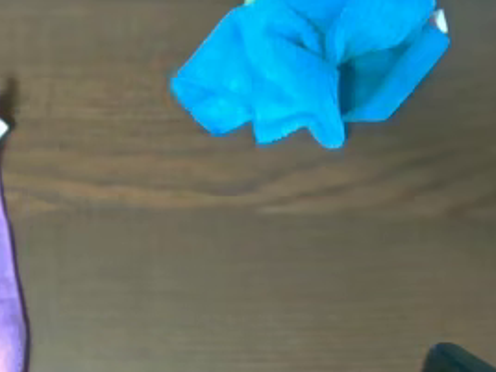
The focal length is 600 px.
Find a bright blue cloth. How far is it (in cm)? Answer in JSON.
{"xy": [315, 56], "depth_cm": 43.5}
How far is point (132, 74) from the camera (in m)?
0.506
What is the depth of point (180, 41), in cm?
51.5
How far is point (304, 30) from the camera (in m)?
0.439
